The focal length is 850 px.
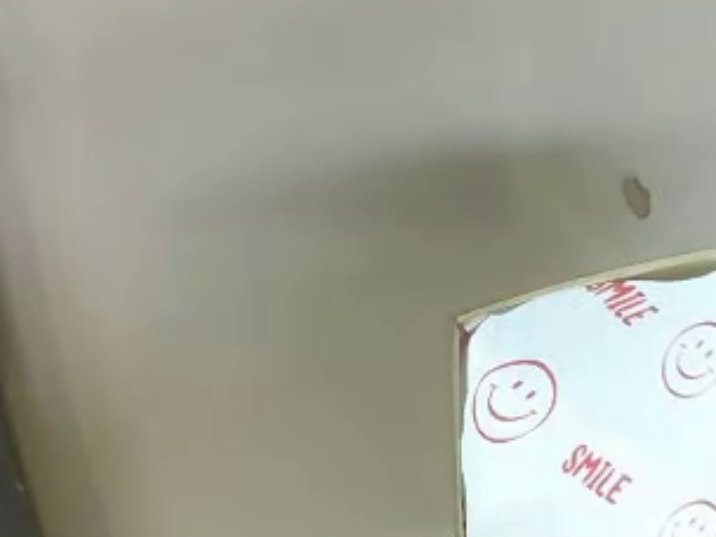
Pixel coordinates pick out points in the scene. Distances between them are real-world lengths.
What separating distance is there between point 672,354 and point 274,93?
193mm

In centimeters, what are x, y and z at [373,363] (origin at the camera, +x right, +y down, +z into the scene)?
(0.6, 3.7, 32.8)

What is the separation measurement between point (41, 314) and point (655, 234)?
24.4 centimetres

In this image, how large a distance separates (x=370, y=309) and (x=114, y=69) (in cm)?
13.5

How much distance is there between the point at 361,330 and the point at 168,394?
0.264 ft

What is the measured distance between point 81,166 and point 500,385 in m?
0.22

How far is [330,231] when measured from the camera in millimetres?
320

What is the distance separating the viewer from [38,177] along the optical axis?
31.6cm

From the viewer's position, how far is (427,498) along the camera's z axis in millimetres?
336

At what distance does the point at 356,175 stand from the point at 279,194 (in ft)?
0.10

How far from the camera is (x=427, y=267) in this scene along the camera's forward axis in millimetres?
322

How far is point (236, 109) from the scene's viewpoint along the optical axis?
313 mm

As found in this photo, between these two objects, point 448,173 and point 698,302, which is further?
point 448,173

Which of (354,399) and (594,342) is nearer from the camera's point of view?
(594,342)

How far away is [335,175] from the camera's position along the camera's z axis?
12.48 inches

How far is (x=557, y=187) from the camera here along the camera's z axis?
12.49 inches

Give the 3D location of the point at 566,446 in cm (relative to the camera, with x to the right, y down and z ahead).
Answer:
(4.2, 3.6, 16.6)

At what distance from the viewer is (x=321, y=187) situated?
317 millimetres

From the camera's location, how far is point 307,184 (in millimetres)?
317

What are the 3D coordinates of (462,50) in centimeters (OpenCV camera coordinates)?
(3.8, -8.2, 31.0)

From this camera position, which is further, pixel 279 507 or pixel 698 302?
pixel 279 507
